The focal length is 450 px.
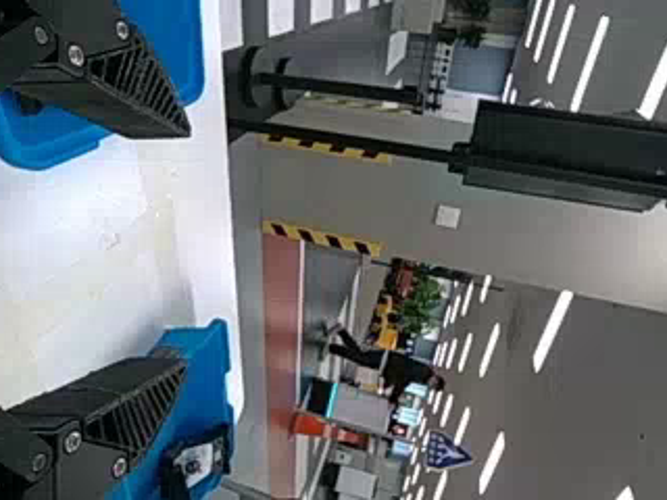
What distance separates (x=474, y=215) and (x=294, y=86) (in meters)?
1.228

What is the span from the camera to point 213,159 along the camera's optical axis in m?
0.676

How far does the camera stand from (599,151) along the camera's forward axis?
5.140 ft

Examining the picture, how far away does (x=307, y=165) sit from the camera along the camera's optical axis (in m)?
2.673

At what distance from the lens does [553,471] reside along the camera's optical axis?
13.717 feet

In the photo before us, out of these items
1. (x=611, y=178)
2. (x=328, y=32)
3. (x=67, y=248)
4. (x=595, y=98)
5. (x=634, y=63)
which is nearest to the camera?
(x=67, y=248)

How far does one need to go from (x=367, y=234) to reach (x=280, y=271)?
1.045m

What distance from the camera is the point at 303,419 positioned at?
5.262m

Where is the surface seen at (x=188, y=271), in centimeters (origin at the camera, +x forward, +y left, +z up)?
(67.2, 21.3, -3.2)

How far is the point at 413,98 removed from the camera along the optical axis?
91.86 inches

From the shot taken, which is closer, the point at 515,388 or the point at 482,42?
the point at 515,388

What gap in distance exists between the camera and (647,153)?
60.53 inches

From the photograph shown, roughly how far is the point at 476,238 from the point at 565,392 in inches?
105.40

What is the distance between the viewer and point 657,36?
3.901 m

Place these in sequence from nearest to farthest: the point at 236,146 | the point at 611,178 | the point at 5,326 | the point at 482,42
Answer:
the point at 5,326 → the point at 611,178 → the point at 236,146 → the point at 482,42

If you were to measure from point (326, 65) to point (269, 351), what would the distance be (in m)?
2.405

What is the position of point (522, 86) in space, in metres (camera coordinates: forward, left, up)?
(9.489, -4.042, 3.512)

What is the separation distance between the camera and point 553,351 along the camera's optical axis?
493.5 centimetres

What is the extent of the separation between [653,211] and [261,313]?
2546 millimetres

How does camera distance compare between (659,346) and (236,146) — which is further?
(659,346)

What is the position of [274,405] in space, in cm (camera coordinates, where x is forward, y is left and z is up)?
(430.5, 56.1, -147.9)

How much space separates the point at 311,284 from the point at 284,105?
2.188 metres

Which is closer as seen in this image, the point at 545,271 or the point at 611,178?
the point at 611,178
